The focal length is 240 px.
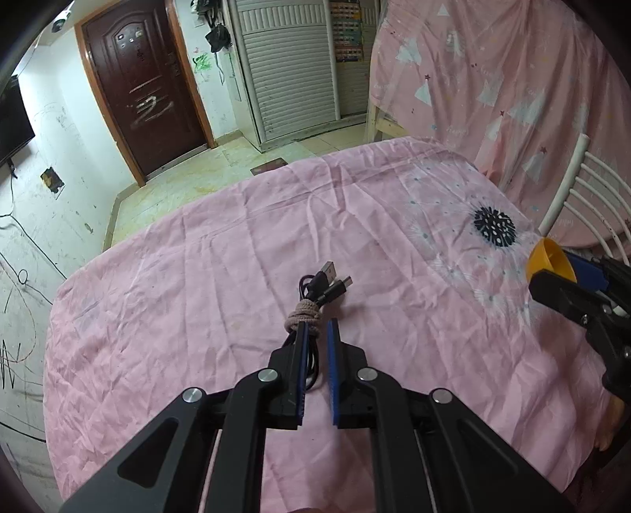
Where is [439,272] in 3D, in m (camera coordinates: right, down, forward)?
(0.089, 0.002, 0.159)

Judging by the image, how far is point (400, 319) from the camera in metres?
0.144

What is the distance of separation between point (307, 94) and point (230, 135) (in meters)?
0.925

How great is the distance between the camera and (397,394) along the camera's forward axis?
6.7 cm

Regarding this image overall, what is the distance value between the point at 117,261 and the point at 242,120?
211.2cm

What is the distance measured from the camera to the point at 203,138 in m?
2.004

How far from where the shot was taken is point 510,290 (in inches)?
5.55

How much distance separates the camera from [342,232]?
0.613 ft

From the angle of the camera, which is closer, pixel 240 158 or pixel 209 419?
pixel 209 419

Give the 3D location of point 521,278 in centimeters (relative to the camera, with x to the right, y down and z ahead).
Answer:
(16.6, 0.8, 14.5)

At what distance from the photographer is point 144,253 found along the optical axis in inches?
7.89

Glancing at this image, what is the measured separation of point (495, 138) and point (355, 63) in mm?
1526

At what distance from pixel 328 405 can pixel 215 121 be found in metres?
2.546

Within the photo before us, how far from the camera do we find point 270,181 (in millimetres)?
225

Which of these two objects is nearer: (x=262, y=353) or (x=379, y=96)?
(x=262, y=353)

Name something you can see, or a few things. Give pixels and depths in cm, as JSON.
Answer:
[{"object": "pink-covered desk", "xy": [197, 315], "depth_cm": 15.7}]

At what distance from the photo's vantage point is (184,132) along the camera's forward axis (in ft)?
6.062

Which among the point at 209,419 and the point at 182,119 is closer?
the point at 209,419
